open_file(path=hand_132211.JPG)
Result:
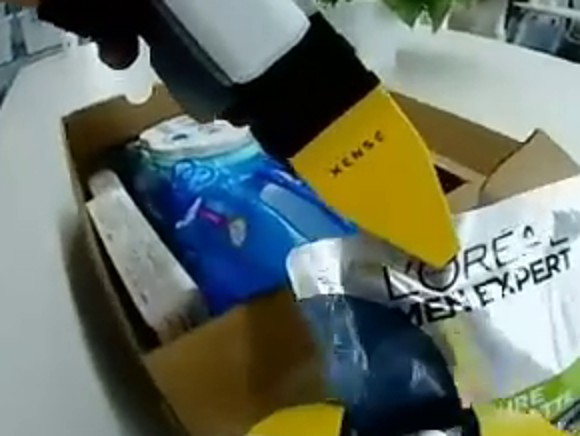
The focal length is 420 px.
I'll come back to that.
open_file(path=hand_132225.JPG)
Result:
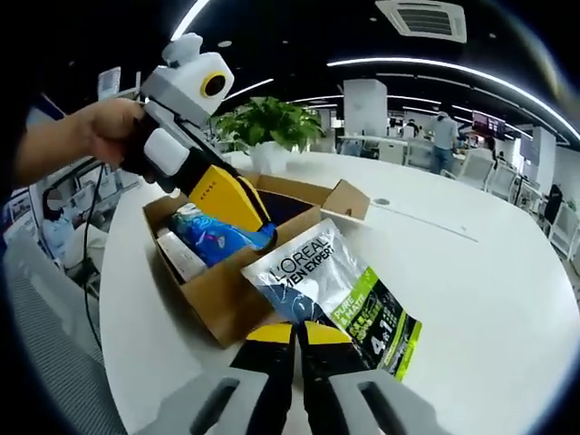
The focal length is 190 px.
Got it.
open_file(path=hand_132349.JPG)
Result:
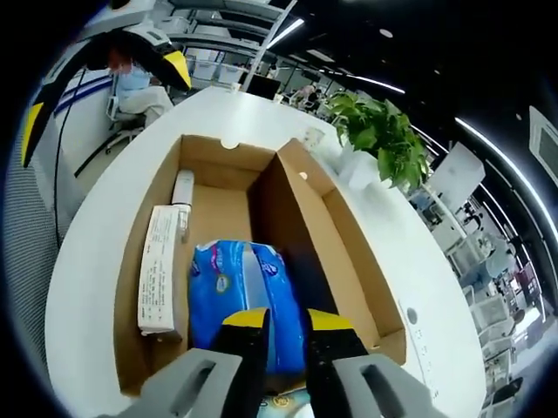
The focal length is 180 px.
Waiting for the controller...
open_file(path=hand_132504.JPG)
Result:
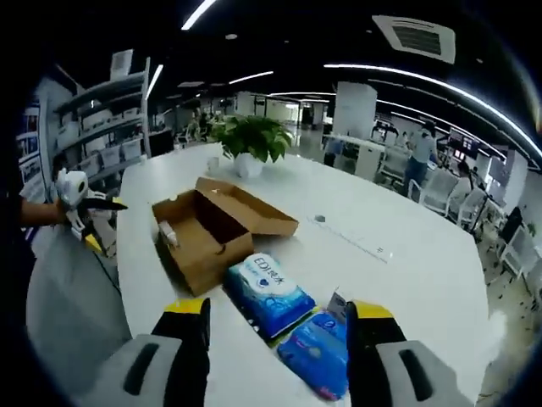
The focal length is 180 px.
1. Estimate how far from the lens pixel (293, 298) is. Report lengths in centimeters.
25.9 cm
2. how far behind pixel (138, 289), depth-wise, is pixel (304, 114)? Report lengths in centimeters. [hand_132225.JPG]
40.3 cm
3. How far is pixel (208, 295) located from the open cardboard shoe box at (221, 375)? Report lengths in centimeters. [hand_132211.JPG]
9.6 cm
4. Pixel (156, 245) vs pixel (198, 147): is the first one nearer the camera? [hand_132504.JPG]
Yes
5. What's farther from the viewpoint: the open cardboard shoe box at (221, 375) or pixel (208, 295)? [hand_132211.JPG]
Pixel (208, 295)
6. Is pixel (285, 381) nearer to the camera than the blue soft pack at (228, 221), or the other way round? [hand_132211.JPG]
Pixel (285, 381)
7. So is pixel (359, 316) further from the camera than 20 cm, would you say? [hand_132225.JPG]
No
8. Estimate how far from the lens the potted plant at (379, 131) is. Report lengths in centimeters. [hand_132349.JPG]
41.6 cm
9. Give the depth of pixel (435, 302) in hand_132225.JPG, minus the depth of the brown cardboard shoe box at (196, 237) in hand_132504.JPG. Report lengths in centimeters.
-27.4 cm
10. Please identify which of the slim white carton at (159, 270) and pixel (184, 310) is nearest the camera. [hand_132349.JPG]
The slim white carton at (159, 270)
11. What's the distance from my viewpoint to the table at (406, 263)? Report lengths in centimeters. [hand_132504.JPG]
40.1 cm
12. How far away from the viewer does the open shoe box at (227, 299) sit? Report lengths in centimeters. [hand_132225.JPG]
13.7 cm
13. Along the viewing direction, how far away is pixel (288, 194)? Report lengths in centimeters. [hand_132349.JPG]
22.1 cm
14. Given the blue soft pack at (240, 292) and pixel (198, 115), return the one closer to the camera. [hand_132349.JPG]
The blue soft pack at (240, 292)
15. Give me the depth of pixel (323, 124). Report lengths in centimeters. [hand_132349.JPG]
132.0 cm
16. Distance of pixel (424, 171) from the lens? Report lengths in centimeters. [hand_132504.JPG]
190.8 cm
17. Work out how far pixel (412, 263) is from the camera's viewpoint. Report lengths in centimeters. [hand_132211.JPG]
10.9 cm
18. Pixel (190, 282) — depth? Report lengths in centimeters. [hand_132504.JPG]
27.5 cm
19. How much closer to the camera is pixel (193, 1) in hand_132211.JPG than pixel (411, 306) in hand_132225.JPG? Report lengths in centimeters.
10.1 cm
